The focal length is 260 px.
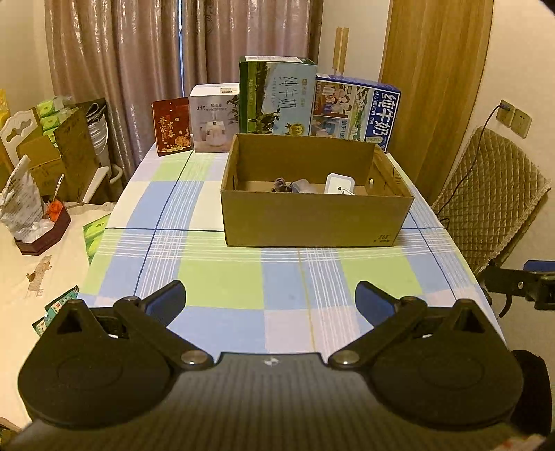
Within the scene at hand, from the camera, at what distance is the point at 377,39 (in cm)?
68.2

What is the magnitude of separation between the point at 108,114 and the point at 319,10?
148.3cm

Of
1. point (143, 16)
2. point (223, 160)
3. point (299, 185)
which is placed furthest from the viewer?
point (143, 16)

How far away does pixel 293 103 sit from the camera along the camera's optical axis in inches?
26.19

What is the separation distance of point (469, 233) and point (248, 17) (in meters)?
1.566

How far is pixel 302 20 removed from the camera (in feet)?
3.906

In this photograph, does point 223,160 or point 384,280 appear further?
point 223,160

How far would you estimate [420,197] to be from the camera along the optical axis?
2.102 ft

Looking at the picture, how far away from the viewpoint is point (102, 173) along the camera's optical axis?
1275mm

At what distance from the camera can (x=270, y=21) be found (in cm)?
120.0

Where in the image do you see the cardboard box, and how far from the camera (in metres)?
[314,215], 0.433 metres

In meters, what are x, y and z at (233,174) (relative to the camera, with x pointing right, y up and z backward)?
(-0.074, 0.092, -0.508)

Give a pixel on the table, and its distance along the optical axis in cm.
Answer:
(222,274), 43.9 cm

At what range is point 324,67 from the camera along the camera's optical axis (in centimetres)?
123.7

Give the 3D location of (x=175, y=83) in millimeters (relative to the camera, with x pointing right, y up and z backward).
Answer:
(-592, 850, -1366)

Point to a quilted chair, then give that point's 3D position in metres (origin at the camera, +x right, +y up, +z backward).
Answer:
[493,201], at (0.830, 0.070, -0.702)

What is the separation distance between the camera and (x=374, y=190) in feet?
1.927

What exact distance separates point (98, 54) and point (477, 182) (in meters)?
2.135

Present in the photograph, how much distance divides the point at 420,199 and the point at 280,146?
1.354 feet

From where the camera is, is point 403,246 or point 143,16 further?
point 143,16
